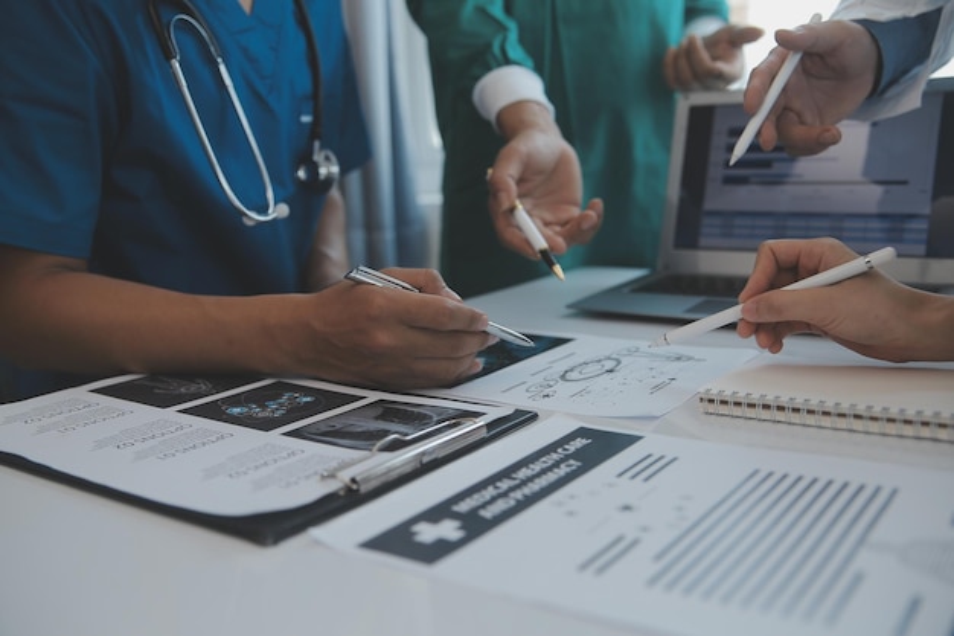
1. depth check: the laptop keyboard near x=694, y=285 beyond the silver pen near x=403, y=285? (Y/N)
Y.
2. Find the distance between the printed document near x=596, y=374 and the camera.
It's 85.0 cm away.
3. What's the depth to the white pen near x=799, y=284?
The camera is 79.9 cm from the white pen near x=799, y=284.
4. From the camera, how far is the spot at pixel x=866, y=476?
65.6 cm.
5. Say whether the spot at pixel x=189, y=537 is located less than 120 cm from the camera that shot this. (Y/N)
Y.
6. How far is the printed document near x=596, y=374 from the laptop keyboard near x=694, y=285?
Close to 33.1 cm.
